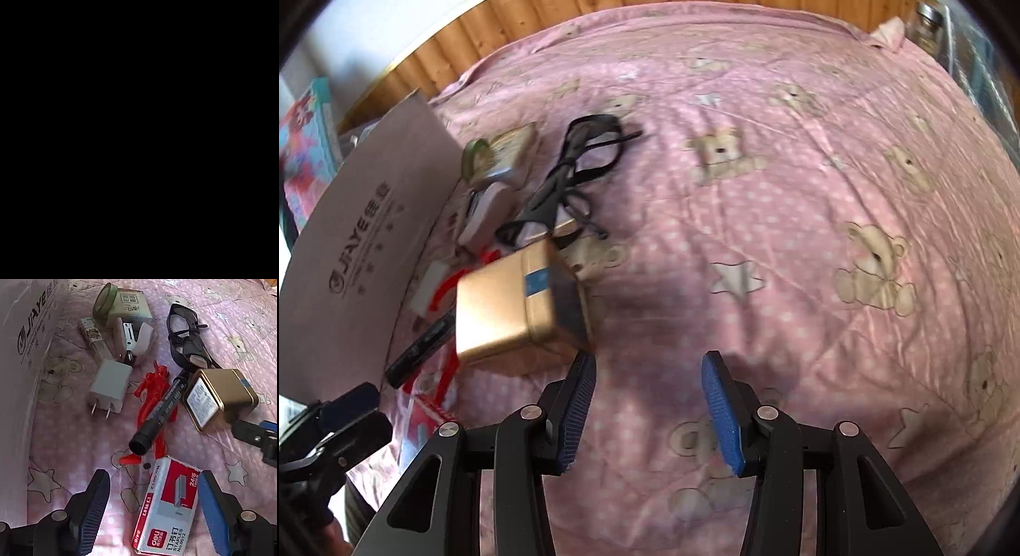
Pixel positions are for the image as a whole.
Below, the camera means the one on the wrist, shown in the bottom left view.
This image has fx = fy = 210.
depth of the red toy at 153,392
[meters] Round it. 0.20 meters
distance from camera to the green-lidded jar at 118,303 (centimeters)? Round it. 24 centimeters
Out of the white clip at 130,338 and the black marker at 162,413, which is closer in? the black marker
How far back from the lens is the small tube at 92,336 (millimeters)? 220 millimeters
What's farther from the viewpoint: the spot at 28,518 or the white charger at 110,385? the white charger at 110,385
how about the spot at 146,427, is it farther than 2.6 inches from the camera yes
